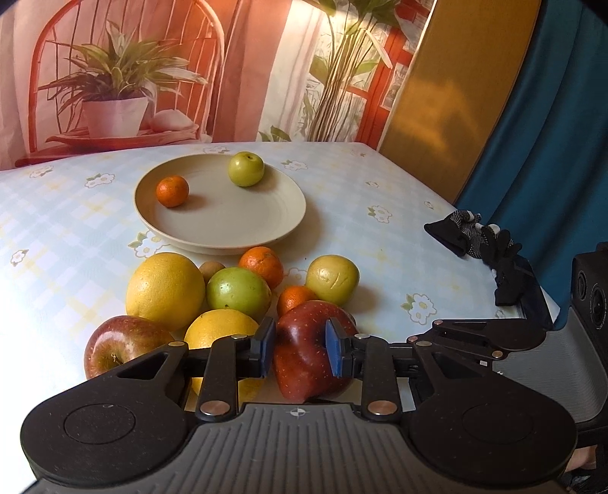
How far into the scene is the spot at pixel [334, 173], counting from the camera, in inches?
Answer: 19in.
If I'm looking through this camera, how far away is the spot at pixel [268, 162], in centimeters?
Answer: 45cm.
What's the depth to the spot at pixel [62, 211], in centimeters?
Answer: 25cm.
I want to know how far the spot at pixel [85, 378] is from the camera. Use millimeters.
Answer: 147mm.
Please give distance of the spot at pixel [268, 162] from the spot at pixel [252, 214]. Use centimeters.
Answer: 16cm.
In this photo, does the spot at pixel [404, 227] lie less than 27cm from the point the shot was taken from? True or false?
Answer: False.
